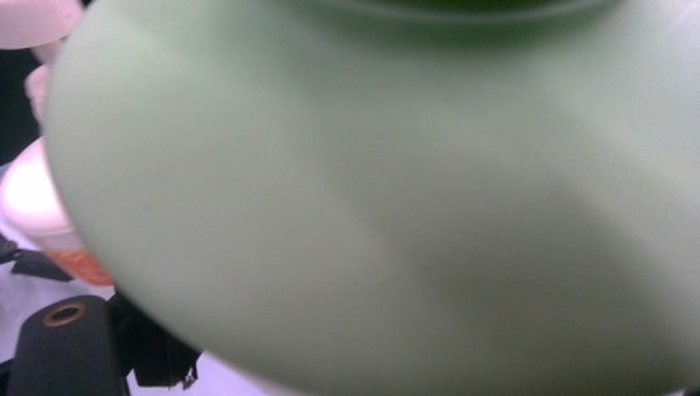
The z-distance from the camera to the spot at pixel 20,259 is 10.2 inches.
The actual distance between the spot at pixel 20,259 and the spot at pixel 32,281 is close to 2.3 inches.
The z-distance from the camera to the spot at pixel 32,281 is 11.9 inches.
